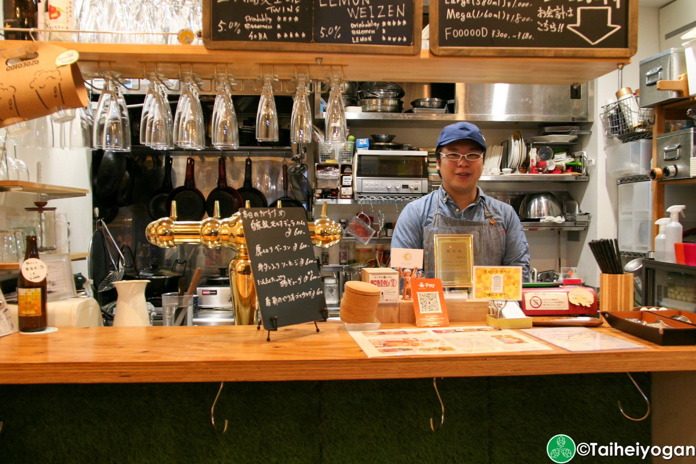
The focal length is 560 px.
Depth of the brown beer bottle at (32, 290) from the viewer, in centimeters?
128.8 cm.
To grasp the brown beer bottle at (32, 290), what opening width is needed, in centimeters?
6.8 cm.
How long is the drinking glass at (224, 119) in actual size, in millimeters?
175 mm.
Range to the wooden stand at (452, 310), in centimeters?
137.4 cm.
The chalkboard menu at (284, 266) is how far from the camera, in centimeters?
121.0 cm.
